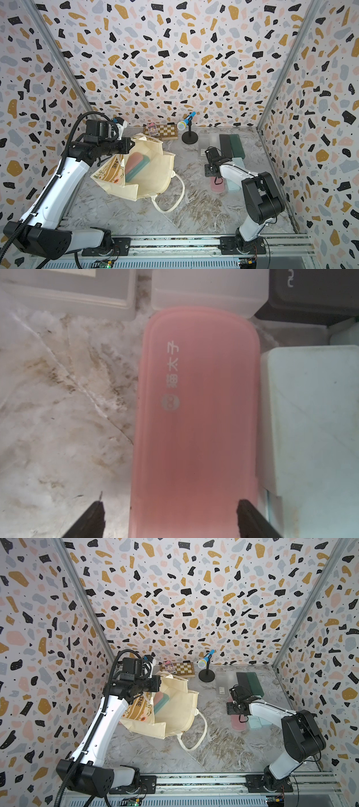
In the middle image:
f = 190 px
The image puts the pink case at (198,415) at a depth of 11 cm.
In camera coordinates, point (347,474) has a depth of 12 cm.
The 3D distance between the pink case at (198,415) and point (347,474) comes to 10 cm.
The estimated depth of point (89,346) from the camera is 12 cm.
Point (2,377) and point (221,278) are 15 cm apart.
From the look of it, point (221,278) is 11 cm from the camera.
